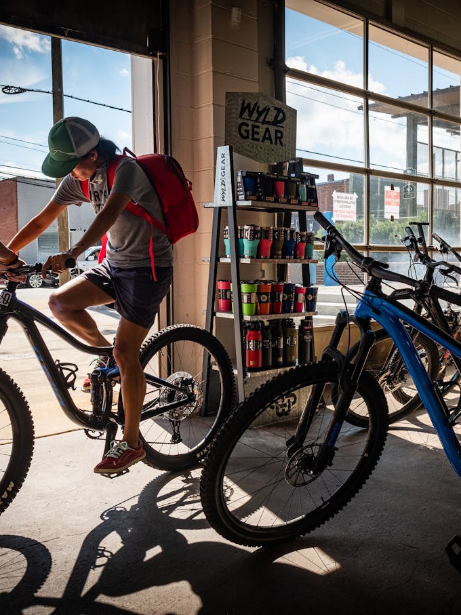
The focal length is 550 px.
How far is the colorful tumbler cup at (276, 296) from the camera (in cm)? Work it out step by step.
Opposite edges: (277, 282), (275, 314)
Actual span ≈ 20.0 cm
Span in the image = √((277 - 275)² + (314 - 282)²) = 32 px
Depth = focal length · actual span / span in the image = 550 · 20.0 / 32 = 343.8 cm
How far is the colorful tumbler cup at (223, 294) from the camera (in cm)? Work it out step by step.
Opposite edges: (224, 280), (224, 311)
Actual span ≈ 20.0 cm
Span in the image = 311 - 280 = 31 px
Depth = focal length · actual span / span in the image = 550 · 20.0 / 31 = 354.8 cm
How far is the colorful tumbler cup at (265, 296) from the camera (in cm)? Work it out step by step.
Opposite edges: (264, 281), (263, 315)
Actual span ≈ 20.8 cm
Span in the image = √((264 - 263)² + (315 - 281)²) = 34 px
Depth = focal length · actual span / span in the image = 550 · 20.8 / 34 = 336.5 cm
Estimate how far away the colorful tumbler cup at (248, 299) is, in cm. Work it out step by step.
Opposite edges: (249, 282), (249, 316)
Actual span ≈ 20.4 cm
Span in the image = 316 - 282 = 34 px
Depth = focal length · actual span / span in the image = 550 · 20.4 / 34 = 330.0 cm
